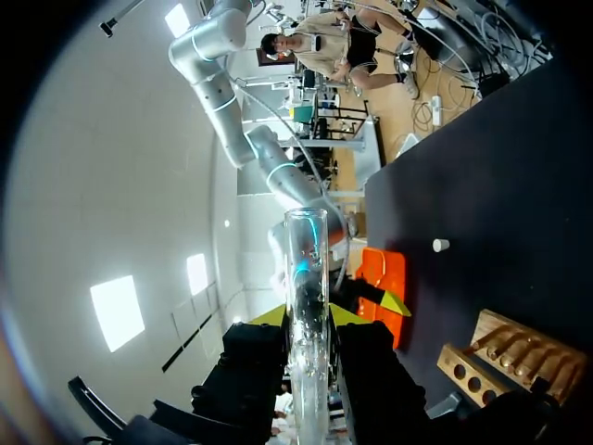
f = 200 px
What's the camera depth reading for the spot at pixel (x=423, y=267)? It's roughly 36cm from the lens.
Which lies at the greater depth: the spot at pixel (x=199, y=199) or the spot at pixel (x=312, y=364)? The spot at pixel (x=199, y=199) is further away.
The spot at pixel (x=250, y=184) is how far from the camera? The depth is 527cm.
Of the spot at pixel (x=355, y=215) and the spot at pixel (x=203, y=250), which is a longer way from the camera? the spot at pixel (x=203, y=250)
